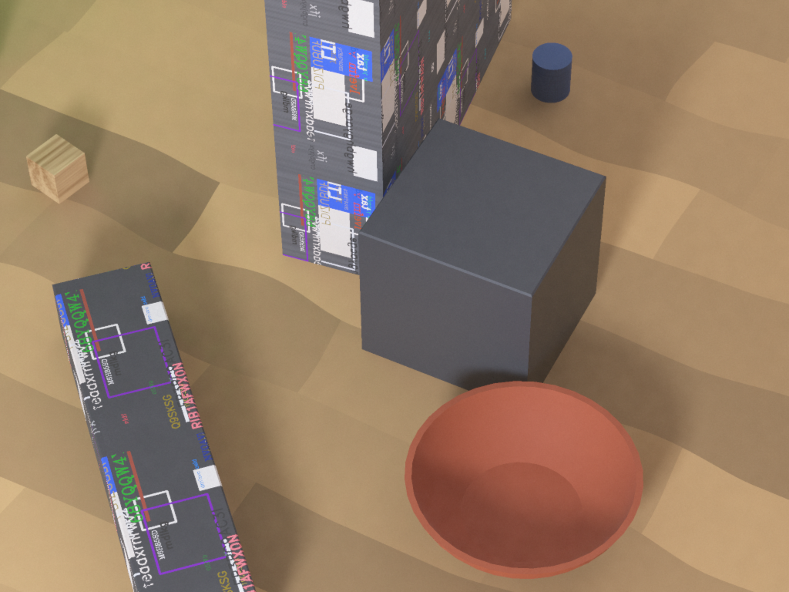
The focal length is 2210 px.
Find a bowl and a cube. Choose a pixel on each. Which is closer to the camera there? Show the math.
Bowl: pixel (523, 479), depth ≈ 98.2 cm
Cube: pixel (58, 169), depth ≈ 108.8 cm
Comparison: 98.2 < 108.8
Answer: bowl
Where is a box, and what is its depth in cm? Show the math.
Position in the image: (479, 260)
Edge pixels: (437, 378), (518, 145)
Size in pixels = √((518 − 437)² + (378 − 145)²) = 247 px
Physical size ≈ 11.3 cm
Distance = focal length × physical size ÷ size in pixels = 2210 × 11.3 ÷ 247 = 101.1 cm
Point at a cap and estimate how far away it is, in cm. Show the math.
Position in the image: (551, 72)
Edge pixels: (549, 102), (553, 43)
Size in pixels = √((553 − 549)² + (102 − 43)²) = 59 px
Physical size ≈ 3.1 cm
Distance = focal length × physical size ÷ size in pixels = 2210 × 3.1 ÷ 59 = 116.1 cm
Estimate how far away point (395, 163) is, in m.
1.025
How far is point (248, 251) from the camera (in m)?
1.078
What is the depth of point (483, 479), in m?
0.982
